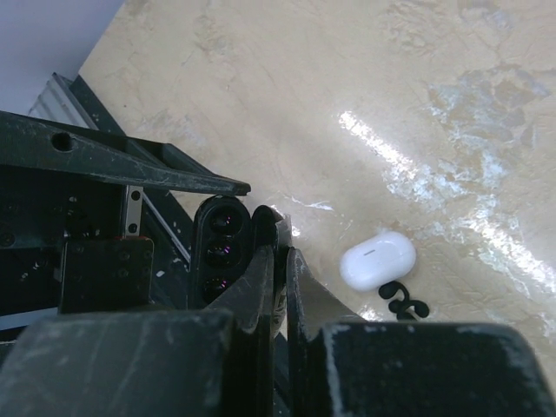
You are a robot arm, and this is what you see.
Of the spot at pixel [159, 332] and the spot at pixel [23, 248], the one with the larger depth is the spot at pixel [23, 248].
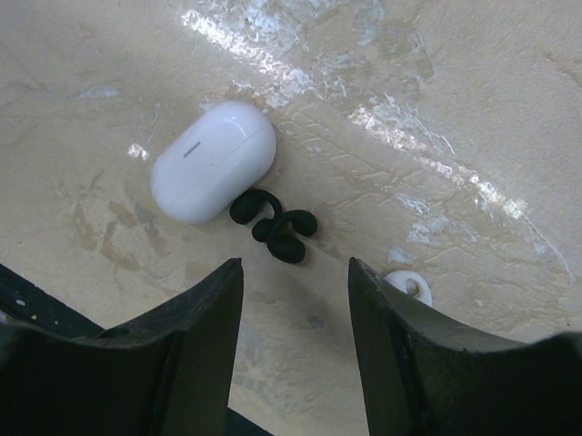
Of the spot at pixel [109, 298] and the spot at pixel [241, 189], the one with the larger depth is the spot at pixel [109, 298].
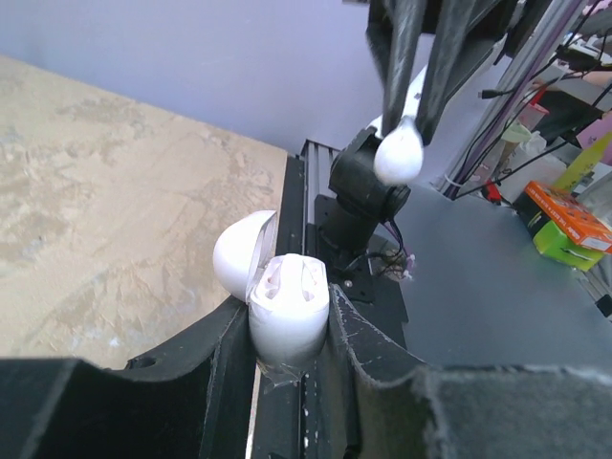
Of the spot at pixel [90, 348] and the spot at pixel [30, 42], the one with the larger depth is the spot at pixel [30, 42].
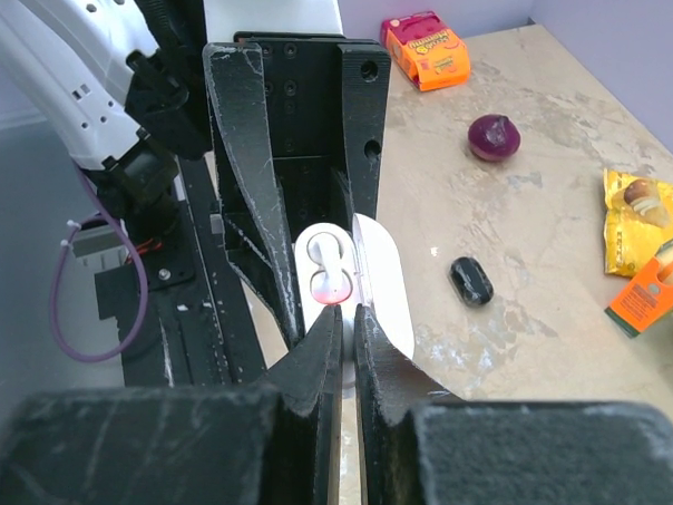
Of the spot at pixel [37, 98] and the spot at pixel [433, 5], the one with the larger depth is the spot at pixel [433, 5].
